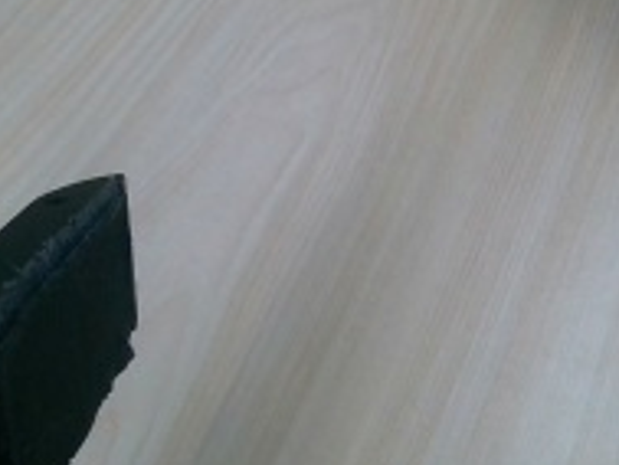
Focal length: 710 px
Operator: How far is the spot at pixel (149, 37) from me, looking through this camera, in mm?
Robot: 273 millimeters.
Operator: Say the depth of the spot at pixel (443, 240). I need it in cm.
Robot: 24.7 centimeters.
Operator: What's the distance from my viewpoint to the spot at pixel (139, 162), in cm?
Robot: 25.1 centimeters.
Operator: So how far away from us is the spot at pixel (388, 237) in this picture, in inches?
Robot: 9.7 inches.
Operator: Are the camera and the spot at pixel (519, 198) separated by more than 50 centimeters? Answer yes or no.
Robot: No.
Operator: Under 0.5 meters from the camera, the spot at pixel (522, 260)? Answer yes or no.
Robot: Yes.
